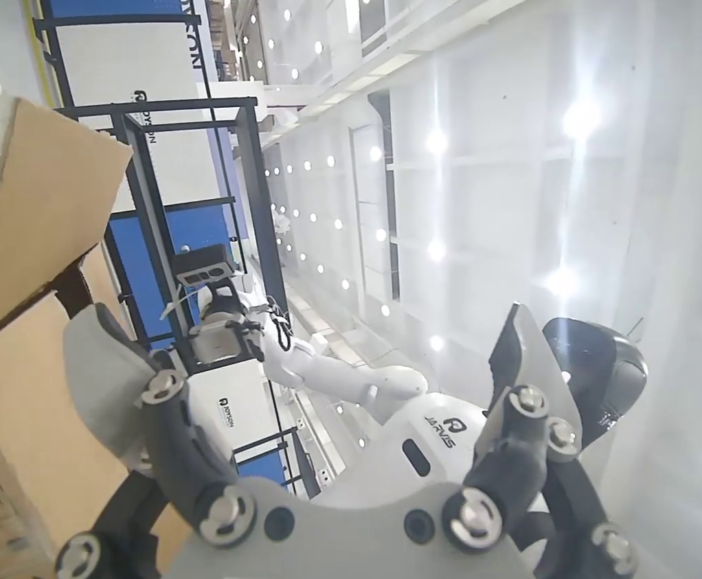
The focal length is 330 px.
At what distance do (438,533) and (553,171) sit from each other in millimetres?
5134

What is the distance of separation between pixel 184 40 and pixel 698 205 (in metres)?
4.917

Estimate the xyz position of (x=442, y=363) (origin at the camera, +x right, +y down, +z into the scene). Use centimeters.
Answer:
(167.3, 136.4, 602.0)

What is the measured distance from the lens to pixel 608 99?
365.2cm

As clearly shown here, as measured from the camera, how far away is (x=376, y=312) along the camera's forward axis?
726.1 cm

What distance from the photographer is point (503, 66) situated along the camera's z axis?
4227 millimetres

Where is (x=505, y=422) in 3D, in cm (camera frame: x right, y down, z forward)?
(3.6, 3.1, 7.6)

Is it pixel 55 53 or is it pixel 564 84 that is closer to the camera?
pixel 55 53

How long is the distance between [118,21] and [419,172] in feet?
14.652

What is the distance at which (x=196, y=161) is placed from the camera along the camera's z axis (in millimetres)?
2732

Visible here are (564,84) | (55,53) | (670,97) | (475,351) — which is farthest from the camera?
(475,351)

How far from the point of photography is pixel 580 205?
4.082 m

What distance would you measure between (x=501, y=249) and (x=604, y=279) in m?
1.366

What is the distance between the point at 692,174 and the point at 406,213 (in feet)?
12.681

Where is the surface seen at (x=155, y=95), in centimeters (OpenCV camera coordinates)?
(-149.6, -148.9, 243.8)

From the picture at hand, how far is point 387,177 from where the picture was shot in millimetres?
6257

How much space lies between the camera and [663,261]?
11.316ft

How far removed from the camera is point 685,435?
133.17 inches

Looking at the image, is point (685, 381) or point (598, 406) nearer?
point (598, 406)

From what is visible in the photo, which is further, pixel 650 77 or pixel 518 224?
pixel 518 224

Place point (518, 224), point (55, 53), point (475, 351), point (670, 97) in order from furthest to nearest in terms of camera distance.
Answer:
point (475, 351)
point (518, 224)
point (670, 97)
point (55, 53)

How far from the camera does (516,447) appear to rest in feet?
0.228

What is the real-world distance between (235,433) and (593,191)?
16.527 ft
